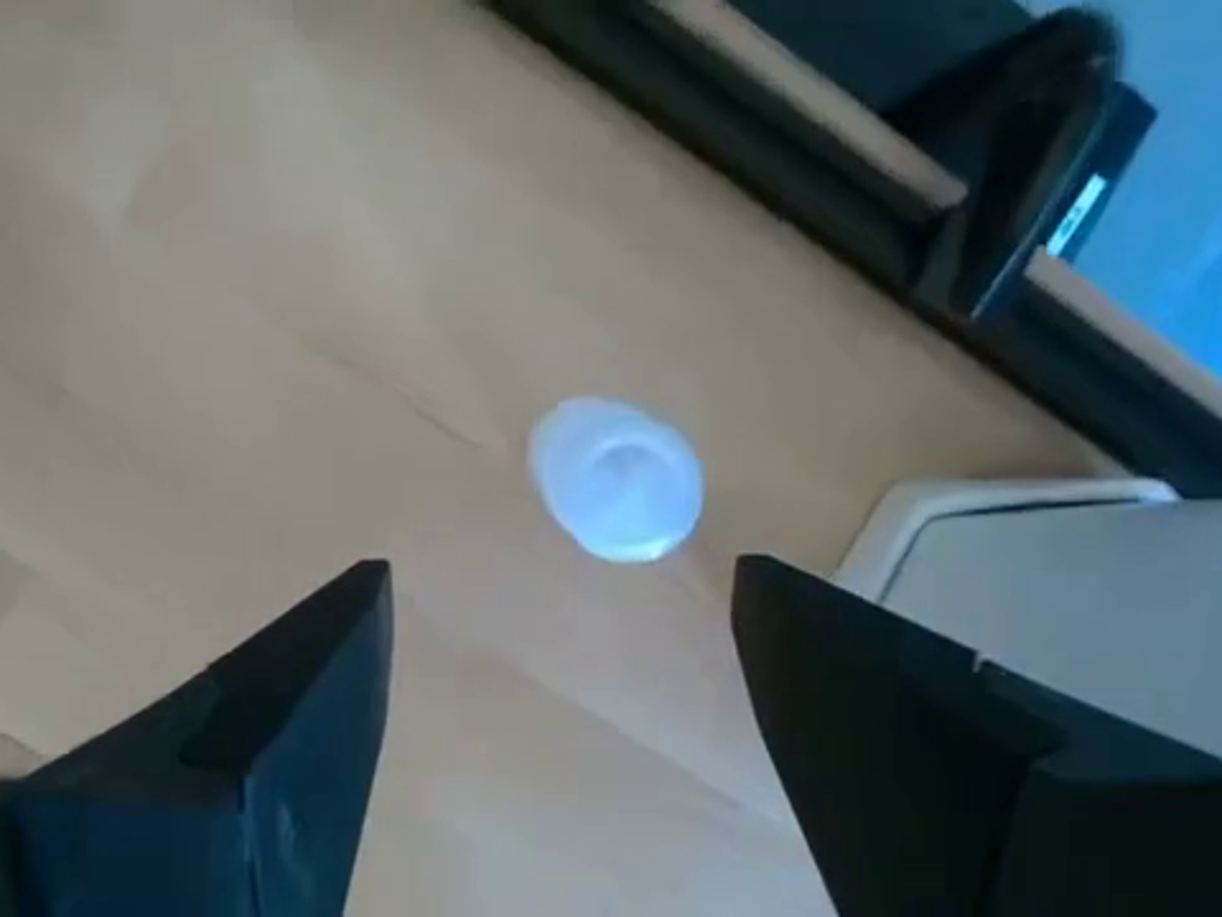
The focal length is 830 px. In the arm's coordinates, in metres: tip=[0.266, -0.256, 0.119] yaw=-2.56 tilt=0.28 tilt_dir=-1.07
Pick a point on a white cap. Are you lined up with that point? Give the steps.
White cap: pixel (617, 475)
Going straight down, the gripper lands at: (520, 477)
Error right in the picture ≈ 0.029 m
Error up in the picture ≈ 0.002 m
Picture right, in the arm's axes = (cos(yaw), sin(yaw)) = (cos(-2.56), sin(-2.56)) = (-0.836, -0.549)
Picture up, in the arm's axes = (-sin(yaw), cos(yaw)) = (0.549, -0.836)
Move = error right × picture right + error up × picture up = 0.029 × (-0.836, -0.549) + 0.002 × (0.549, -0.836) = (-0.023, -0.018) m
Goal = tip + move = (0.266, -0.256) + (-0.023, -0.018) = (0.243, -0.274) m
Length of the move = √((-0.023)² + (-0.018)²) = 0.029 m
Lined up (within 0.02 m)? 0.029 ≥ 0.02, so no
